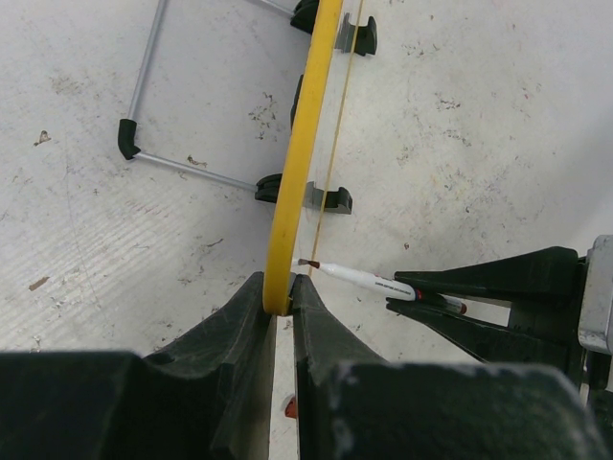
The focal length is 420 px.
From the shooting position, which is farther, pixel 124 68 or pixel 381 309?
pixel 381 309

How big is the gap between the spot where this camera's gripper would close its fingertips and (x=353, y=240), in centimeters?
19.6

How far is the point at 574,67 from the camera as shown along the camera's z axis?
466 mm

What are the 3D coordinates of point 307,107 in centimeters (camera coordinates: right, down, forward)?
(0.0, -2.9, 10.0)

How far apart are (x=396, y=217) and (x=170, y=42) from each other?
0.222m

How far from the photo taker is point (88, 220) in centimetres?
26.6

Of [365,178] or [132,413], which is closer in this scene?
[132,413]

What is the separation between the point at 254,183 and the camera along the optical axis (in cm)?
31.2

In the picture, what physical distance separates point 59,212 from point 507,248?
14.95 inches

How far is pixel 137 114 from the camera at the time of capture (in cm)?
28.4

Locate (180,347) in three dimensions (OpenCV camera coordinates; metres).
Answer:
(-0.025, 0.023, 0.080)

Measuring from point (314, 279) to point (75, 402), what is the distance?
0.963 feet

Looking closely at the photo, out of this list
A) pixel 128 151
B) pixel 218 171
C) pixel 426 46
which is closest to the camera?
pixel 128 151

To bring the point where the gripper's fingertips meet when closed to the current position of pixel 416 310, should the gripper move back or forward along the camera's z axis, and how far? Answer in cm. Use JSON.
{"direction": "forward", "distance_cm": 11.4}

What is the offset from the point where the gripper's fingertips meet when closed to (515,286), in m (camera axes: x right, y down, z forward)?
(0.116, 0.010, 0.064)

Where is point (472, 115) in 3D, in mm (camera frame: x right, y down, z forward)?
(160, -110, 402)

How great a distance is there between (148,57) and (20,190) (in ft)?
0.404

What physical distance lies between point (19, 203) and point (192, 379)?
270 millimetres

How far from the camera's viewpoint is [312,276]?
1.057ft

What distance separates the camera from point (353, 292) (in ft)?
1.097

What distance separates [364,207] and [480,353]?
0.510 ft

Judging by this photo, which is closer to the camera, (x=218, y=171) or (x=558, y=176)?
(x=218, y=171)

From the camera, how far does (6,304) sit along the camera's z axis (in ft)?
0.800

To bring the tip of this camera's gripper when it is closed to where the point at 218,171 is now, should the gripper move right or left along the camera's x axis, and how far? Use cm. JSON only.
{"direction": "left", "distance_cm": 5.5}

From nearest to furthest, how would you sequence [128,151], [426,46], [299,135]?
[299,135] → [128,151] → [426,46]

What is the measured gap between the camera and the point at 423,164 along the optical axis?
37.4 centimetres

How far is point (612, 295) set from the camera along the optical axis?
0.138 meters
